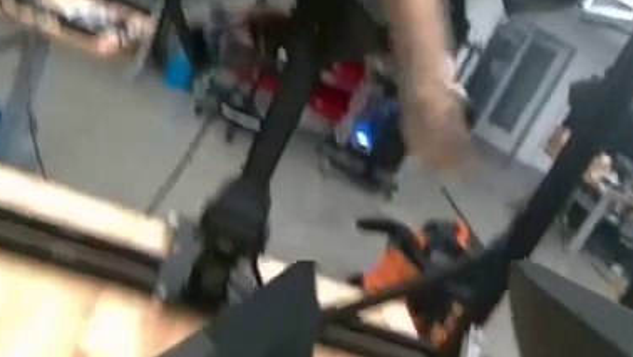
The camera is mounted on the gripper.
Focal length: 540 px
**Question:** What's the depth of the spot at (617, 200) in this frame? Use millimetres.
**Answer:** About 4794 mm.

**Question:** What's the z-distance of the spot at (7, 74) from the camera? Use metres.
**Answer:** About 3.144 m.

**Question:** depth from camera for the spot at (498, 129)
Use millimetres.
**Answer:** About 4962 mm.

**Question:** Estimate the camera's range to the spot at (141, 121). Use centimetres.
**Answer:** About 348.2 cm.

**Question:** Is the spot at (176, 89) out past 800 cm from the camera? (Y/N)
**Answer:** N.

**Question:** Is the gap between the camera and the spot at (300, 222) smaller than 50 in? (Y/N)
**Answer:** N.

